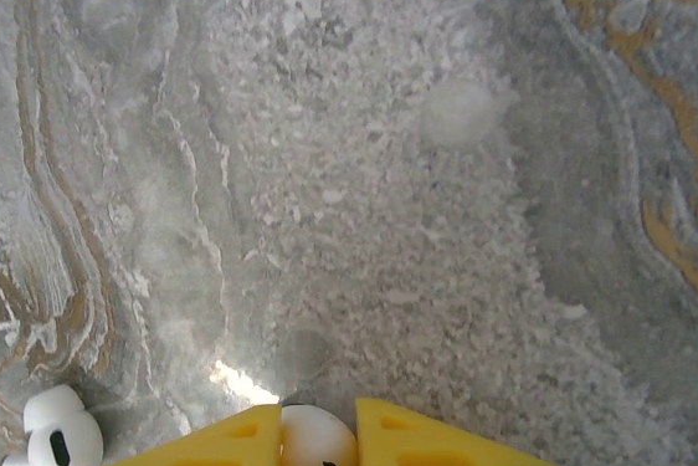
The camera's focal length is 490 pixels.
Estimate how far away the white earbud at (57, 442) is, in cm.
11.0
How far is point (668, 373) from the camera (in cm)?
7.9
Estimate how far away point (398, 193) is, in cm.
8.9
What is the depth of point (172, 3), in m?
0.10
